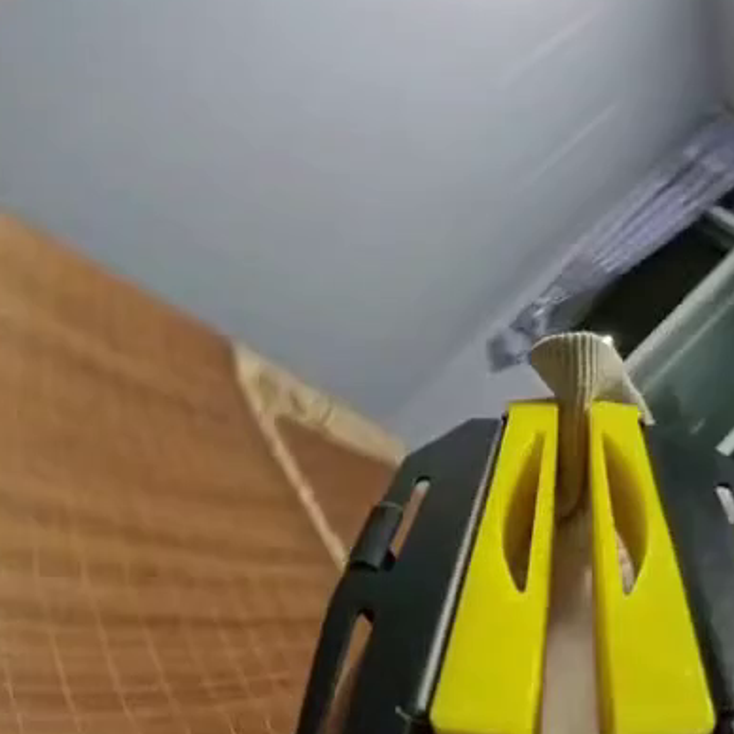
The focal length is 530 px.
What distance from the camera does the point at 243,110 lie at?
1.948 m

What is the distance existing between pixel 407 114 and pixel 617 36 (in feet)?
3.960

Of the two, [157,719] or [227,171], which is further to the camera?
[227,171]

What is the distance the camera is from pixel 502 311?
3.256 metres

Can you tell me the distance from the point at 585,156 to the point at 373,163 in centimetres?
126.3

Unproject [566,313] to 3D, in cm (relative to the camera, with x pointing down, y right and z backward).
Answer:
(-34.1, 117.8, -305.7)

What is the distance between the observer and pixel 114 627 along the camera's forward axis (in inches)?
26.26

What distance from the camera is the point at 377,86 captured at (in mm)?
2087

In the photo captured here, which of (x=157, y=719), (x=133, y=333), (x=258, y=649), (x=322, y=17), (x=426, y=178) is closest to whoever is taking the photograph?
(x=157, y=719)

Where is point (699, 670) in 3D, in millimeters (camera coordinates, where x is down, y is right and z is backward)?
(40, 41, -53)

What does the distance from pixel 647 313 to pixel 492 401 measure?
3.570ft

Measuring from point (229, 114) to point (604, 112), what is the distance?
193.8 centimetres

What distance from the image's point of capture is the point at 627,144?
108.85 inches

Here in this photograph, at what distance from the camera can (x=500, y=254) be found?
2.959 m

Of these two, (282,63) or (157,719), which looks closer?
(157,719)

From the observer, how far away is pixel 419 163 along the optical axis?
2.403m

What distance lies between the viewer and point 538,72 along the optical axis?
2.285 m

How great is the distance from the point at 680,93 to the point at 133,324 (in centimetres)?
312.4

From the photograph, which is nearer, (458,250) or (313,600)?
(313,600)

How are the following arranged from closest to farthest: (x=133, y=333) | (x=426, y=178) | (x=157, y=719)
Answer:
(x=157, y=719) → (x=133, y=333) → (x=426, y=178)

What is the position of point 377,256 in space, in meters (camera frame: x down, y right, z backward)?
(-0.541, 0.036, -2.666)

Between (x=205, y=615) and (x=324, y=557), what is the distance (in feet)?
1.365

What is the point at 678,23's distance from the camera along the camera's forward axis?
7.500 feet
